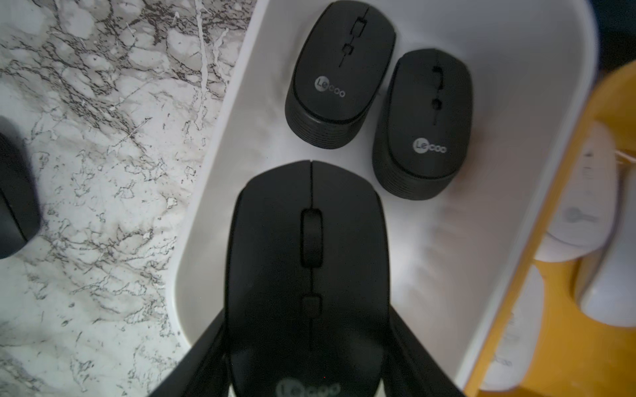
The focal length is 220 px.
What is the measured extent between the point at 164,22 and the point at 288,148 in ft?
0.460

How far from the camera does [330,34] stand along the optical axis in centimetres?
14.6

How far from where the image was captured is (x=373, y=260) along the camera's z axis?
0.074 m

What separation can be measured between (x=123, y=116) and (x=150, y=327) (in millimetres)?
164

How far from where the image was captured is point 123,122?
0.599 ft

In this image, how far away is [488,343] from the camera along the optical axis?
111 mm

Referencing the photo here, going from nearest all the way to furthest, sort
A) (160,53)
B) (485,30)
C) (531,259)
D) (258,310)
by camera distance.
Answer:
(258,310) < (531,259) < (485,30) < (160,53)

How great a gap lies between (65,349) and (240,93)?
25.0cm

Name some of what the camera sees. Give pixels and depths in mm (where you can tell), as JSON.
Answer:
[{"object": "white box", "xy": [516, 103]}, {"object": "black mouse", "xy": [306, 261], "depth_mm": 71}]

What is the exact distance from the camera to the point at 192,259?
0.408 ft

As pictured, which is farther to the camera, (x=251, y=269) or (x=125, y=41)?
(x=125, y=41)

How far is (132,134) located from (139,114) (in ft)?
0.053

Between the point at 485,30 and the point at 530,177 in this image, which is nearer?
the point at 530,177

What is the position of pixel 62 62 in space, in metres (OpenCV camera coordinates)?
(-0.205, -0.101, 0.183)

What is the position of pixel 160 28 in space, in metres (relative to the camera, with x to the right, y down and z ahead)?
(-0.123, -0.126, 0.182)

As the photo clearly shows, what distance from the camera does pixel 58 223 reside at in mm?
184

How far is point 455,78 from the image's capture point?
0.149 metres

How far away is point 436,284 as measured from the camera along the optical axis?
0.152m
